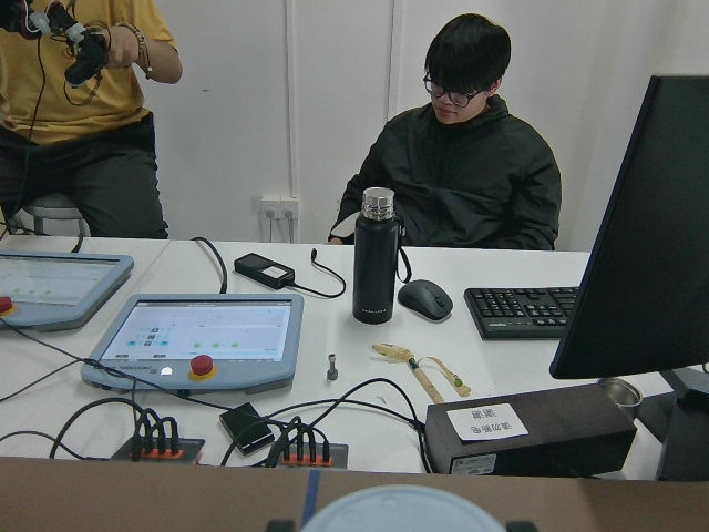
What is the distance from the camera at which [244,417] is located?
0.657m

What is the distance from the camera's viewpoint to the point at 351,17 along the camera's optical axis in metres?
2.021

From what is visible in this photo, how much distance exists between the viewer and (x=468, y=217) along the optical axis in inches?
51.63

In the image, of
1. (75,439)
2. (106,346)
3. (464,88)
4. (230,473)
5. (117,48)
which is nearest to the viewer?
(230,473)

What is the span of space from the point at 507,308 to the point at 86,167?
1114 mm

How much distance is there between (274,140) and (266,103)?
156 mm

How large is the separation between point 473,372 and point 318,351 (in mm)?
238

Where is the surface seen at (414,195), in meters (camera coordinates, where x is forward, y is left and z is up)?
(1.399, -0.161, 0.187)

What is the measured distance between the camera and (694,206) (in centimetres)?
45.3

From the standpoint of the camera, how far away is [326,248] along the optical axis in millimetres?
1114

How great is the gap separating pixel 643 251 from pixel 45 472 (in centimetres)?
58.4

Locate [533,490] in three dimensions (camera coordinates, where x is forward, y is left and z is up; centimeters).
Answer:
(46.4, -16.1, -20.5)

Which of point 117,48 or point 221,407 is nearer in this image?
point 221,407

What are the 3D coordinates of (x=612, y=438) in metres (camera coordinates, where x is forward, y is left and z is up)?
(0.578, -0.290, -0.197)

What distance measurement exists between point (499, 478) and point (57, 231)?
1435 millimetres

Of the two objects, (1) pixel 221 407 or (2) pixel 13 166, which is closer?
(1) pixel 221 407

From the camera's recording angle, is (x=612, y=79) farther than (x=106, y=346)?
Yes

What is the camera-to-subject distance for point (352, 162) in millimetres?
2293

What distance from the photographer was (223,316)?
2.722 ft

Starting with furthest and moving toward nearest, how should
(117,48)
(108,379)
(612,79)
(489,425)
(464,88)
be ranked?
(612,79) > (464,88) > (117,48) > (108,379) > (489,425)

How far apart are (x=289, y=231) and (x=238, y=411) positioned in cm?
181.2

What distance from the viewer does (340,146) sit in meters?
2.261

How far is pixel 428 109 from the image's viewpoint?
4.866ft
